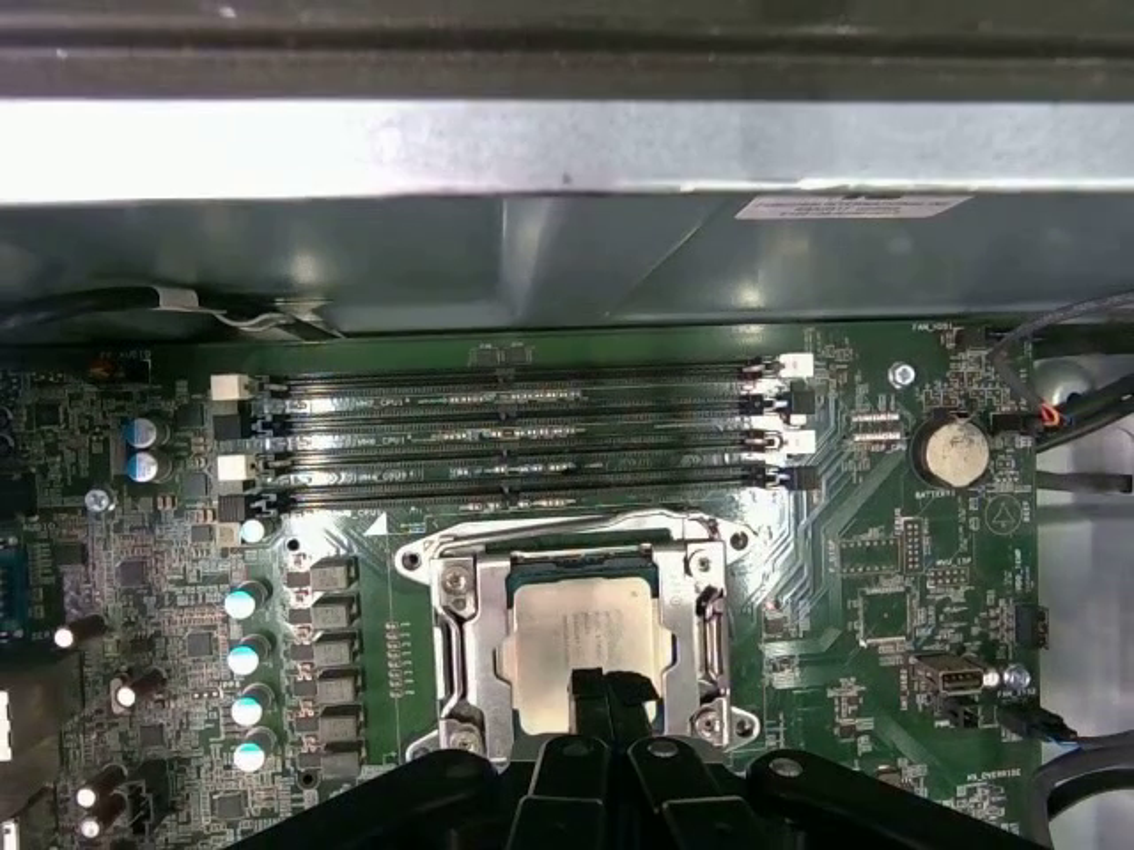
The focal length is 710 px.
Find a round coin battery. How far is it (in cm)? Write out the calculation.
Pixel: (952, 452)
Edge pixels: (911, 441), (991, 457)
Span in the image = √((991 − 911)² + (457 − 441)²) = 82 px
True span ≈ 2.4 cm
Distance from the camera = focal length × true span ÷ span in the image = 710 × 2.4 ÷ 82 = 20.8 cm
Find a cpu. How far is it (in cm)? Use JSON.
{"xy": [585, 643], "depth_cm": 19.4}
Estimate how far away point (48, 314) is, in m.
0.130
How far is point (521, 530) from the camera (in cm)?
19.7
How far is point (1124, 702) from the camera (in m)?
0.235
